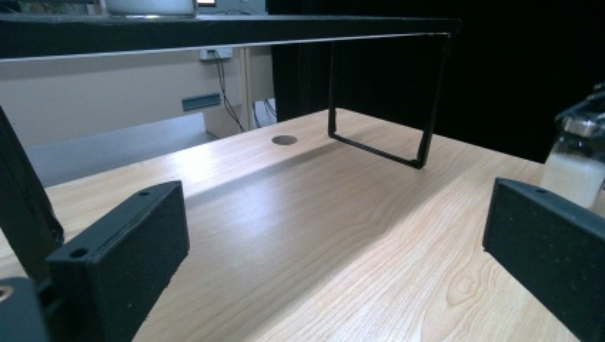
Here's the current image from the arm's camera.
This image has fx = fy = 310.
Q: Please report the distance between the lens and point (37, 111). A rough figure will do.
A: 1.3 m from the camera.
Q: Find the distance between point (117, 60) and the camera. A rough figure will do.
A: About 1.5 m.
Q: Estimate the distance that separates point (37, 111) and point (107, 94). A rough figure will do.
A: Straight line: 0.3 m.
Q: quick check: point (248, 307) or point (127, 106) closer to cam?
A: Point (248, 307) is closer.
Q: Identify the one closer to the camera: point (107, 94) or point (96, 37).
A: Point (96, 37) is nearer.
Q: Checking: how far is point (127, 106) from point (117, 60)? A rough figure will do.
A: roughly 0.2 m
